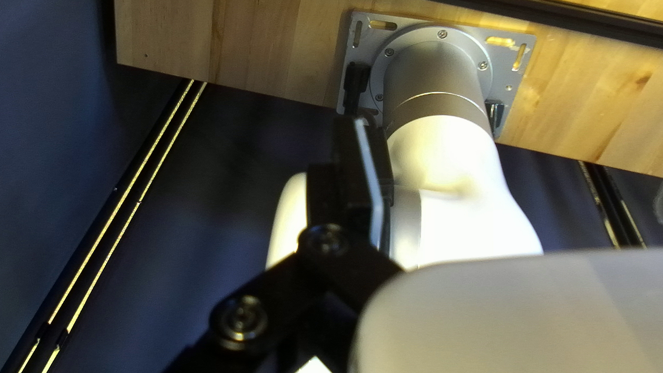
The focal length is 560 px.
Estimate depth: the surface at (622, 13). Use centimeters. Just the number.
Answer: 53.8
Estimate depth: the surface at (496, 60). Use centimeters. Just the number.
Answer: 57.4
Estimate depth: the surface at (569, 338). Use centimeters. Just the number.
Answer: 7.1
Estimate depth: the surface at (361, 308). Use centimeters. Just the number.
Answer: 9.0
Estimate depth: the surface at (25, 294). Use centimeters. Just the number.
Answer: 59.0
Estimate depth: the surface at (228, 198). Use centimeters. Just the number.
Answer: 84.9
